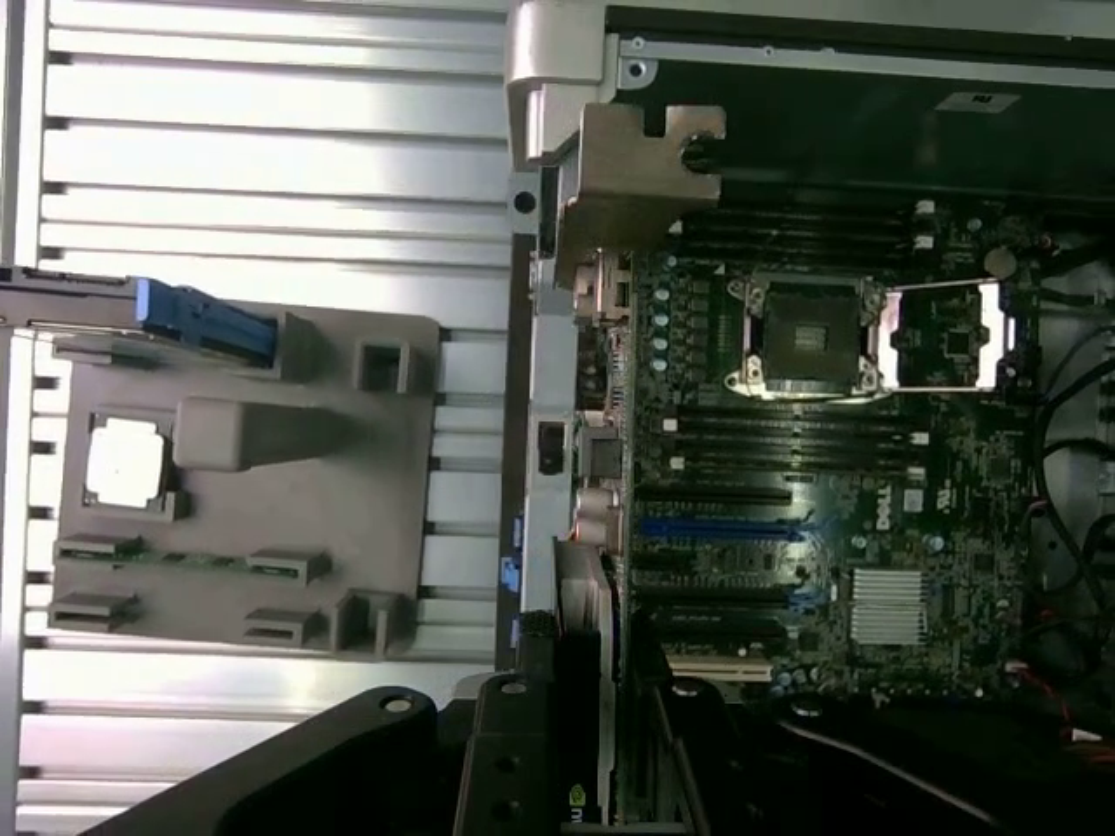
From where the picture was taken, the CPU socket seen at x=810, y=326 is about 40.8 centimeters away.
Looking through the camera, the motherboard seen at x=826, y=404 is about 40.9 centimeters away.
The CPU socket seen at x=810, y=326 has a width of 8.0 centimeters.
